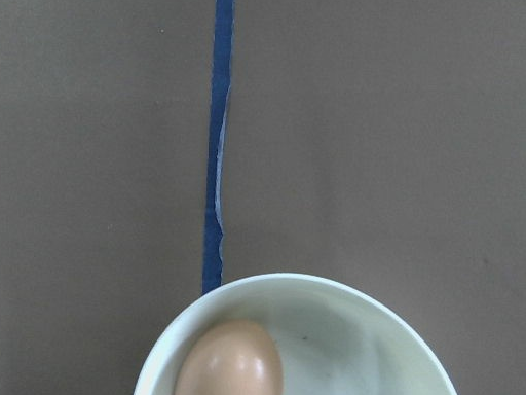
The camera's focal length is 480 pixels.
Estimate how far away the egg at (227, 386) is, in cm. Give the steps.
True size ~ 4.3 cm
Edges: (175, 386), (282, 386)
Size in pixels = 282 - 175 = 107 px
Depth = focal length * true size / size in pixels = 480 * 4.3 / 107 = 19.3 cm
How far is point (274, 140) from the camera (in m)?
0.231
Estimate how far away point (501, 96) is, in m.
0.211
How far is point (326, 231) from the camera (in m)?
0.221
